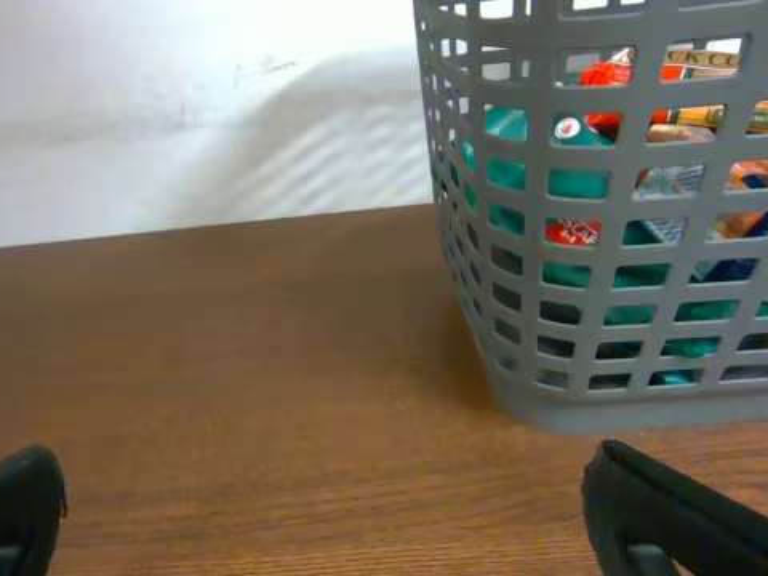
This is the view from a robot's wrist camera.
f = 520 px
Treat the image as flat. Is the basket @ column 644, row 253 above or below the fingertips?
Above
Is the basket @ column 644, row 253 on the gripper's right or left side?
right
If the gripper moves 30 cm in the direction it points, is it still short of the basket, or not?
No
